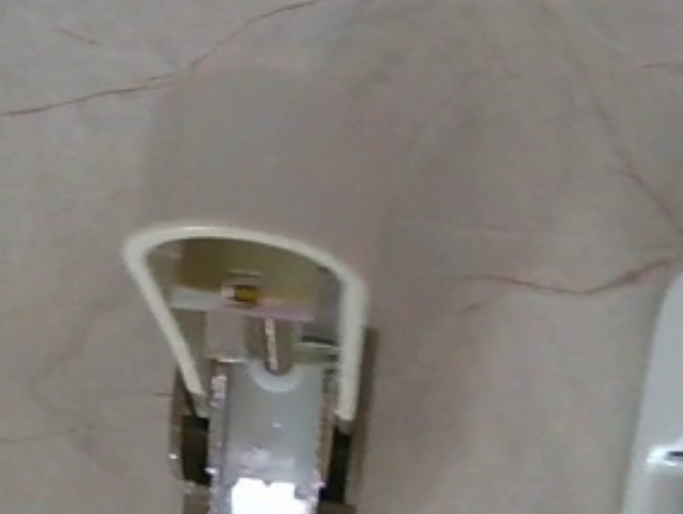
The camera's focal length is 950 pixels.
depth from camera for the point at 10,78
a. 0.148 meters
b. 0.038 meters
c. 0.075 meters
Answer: a
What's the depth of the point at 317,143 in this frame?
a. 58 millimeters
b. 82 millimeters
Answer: b
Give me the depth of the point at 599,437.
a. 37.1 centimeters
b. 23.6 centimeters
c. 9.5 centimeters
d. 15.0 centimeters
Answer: d
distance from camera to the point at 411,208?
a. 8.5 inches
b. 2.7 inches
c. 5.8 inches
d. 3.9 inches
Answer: c
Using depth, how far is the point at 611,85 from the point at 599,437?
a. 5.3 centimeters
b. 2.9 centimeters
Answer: a
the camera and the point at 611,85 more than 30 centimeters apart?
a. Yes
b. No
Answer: b
